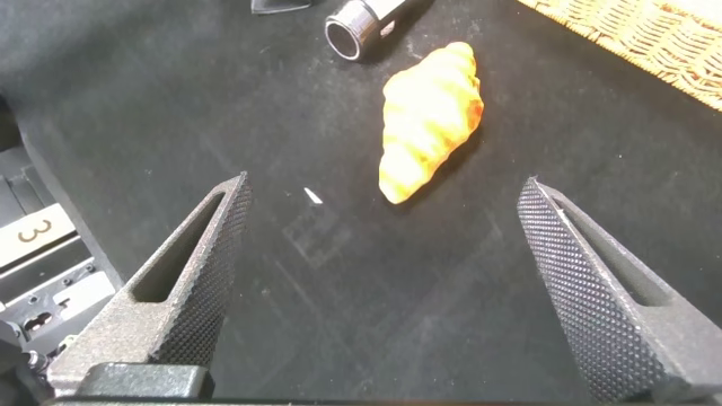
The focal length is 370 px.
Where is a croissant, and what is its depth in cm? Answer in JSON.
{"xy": [430, 118], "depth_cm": 28.8}
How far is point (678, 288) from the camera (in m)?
0.255
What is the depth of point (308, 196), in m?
0.339
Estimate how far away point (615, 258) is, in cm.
9.6
